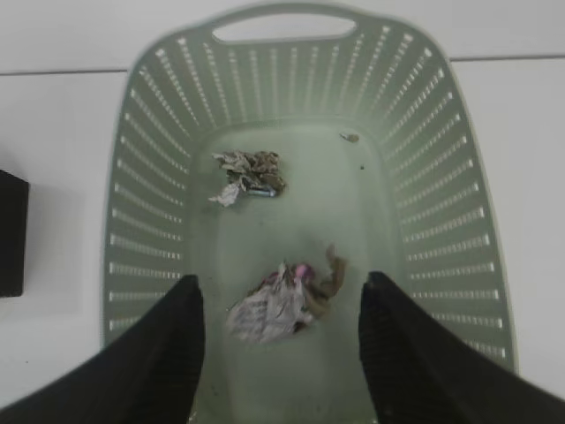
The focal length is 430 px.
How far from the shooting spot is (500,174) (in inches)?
10.78

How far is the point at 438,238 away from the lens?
21.8cm

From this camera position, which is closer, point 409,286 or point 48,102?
point 409,286

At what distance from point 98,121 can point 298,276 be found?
163mm

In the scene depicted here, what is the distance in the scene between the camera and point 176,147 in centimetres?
24.5

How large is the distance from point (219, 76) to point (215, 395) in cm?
17.1

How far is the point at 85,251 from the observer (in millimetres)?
261

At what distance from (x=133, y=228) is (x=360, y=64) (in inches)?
5.57

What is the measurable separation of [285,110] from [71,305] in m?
0.17

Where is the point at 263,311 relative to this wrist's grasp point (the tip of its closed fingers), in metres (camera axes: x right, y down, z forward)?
(-0.010, 0.037, 0.112)

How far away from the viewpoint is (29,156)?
0.27m

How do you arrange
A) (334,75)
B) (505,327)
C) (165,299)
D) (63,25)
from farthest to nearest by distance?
(63,25)
(334,75)
(505,327)
(165,299)

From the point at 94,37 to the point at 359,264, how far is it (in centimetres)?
23.0

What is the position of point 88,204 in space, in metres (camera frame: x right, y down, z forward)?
(-0.120, 0.006, 0.267)

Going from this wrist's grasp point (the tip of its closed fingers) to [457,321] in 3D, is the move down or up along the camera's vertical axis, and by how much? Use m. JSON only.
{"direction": "down", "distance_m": 0.032}

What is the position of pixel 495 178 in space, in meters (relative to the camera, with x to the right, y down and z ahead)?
(0.132, -0.010, 0.273)

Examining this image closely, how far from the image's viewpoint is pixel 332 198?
0.27m

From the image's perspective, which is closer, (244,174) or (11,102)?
(244,174)

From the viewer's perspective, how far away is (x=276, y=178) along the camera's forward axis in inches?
10.13

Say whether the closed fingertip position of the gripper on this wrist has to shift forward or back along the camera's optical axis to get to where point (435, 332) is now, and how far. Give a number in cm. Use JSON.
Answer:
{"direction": "back", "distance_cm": 3.5}

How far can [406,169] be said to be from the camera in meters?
0.24

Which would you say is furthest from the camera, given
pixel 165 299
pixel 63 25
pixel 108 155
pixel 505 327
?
pixel 63 25

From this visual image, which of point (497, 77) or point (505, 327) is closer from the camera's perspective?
point (505, 327)

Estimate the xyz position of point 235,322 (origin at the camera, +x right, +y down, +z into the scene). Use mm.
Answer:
(-28, 73, 247)

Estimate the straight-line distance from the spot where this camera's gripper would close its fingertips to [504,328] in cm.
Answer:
10.1

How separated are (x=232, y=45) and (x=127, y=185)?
0.272 feet

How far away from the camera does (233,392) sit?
9.36 inches
